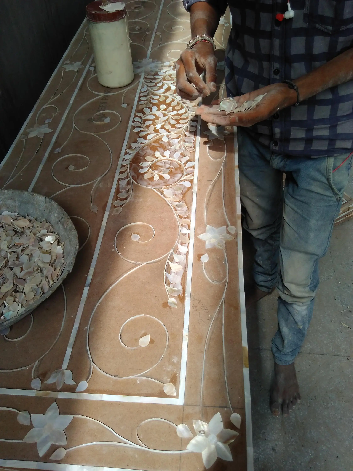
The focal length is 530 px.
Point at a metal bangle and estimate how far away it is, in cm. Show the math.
Location: (199, 39)
Edge pixels: (188, 43), (212, 39)
Apparent size = sqrt((212 - 188)^2 + (43 - 39)^2) = 24 px
Physical size: about 6.0 cm
Distance = focal length * physical size / apparent size = 530 * 6.0 / 24 = 132.5 cm
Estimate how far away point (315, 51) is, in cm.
102.6
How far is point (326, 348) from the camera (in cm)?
155.3
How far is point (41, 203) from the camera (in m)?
1.142
